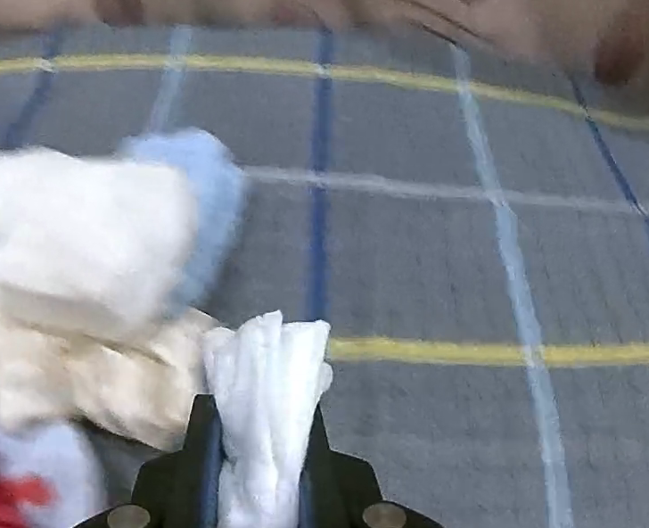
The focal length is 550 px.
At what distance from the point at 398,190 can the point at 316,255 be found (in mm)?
69

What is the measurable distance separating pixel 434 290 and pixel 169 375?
0.442 ft

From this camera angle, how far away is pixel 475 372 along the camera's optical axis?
0.235 m

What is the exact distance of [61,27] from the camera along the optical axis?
1.242 feet

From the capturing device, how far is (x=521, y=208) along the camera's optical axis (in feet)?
1.006

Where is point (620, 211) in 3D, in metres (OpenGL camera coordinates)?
(0.190, 0.033, -0.313)

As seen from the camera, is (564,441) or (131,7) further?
(131,7)

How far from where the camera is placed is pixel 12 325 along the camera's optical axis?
185 millimetres

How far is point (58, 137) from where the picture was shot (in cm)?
31.8

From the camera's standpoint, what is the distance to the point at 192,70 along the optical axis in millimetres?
359

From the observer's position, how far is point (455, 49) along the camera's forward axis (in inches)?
15.81

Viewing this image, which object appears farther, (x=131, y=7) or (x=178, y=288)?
(x=131, y=7)

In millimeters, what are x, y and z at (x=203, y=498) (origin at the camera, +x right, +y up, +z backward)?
(-19, -39, -83)

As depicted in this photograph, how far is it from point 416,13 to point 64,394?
36.5cm

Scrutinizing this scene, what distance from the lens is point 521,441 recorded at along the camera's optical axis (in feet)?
0.701

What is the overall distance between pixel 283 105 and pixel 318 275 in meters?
0.140

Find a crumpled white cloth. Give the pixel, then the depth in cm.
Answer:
(268, 398), 10.2 cm

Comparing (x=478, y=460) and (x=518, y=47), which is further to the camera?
(x=518, y=47)
